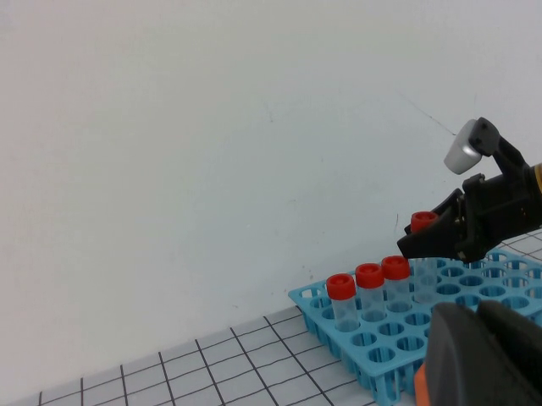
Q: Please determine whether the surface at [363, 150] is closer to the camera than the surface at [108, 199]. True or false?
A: False
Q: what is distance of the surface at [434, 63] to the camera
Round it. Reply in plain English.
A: Seen from the camera, the surface at [434, 63] lies at a depth of 68 cm.
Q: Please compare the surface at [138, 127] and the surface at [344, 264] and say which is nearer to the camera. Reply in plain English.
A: Of the surface at [138, 127] and the surface at [344, 264], the camera is closer to the surface at [138, 127].
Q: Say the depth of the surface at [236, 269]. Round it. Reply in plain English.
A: The camera depth at the surface at [236, 269] is 64 cm.
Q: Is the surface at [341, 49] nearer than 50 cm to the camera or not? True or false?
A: False
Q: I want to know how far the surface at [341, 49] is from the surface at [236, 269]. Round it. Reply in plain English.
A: As the crow flies, the surface at [341, 49] to the surface at [236, 269] is 30 cm.
